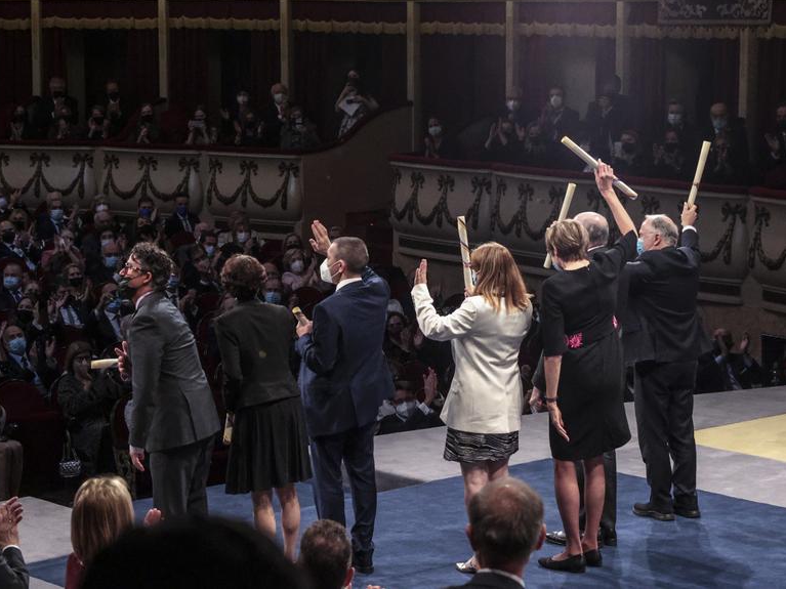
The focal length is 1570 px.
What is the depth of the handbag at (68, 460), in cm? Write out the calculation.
Endpoints: (70, 437), (70, 479)
Real size ≈ 26.3 cm
Size in the image = 479 − 437 = 42 px
Distance from the camera = focal length × real size / size in the image = 1570 × 26.3 / 42 = 983.1 cm
